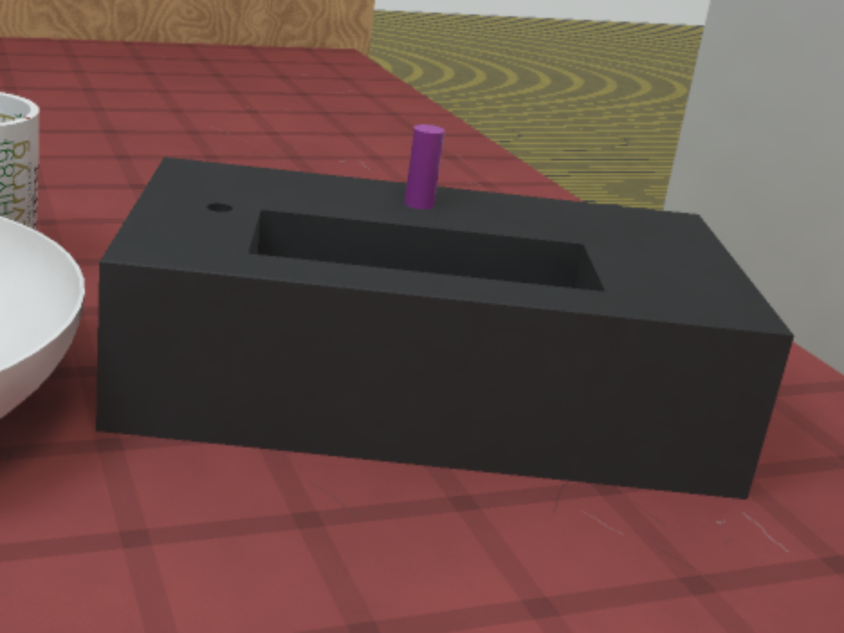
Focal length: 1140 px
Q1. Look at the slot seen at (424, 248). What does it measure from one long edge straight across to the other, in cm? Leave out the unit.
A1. 4.0

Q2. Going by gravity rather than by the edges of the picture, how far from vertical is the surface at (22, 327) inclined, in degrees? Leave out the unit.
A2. 48

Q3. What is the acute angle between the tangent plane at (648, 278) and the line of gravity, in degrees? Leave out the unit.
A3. 90

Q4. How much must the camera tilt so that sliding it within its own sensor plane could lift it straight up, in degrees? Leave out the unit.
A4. 24

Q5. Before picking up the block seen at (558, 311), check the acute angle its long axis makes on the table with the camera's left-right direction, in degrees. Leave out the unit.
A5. 2

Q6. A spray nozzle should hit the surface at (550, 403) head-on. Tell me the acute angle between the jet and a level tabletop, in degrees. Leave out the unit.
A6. 0

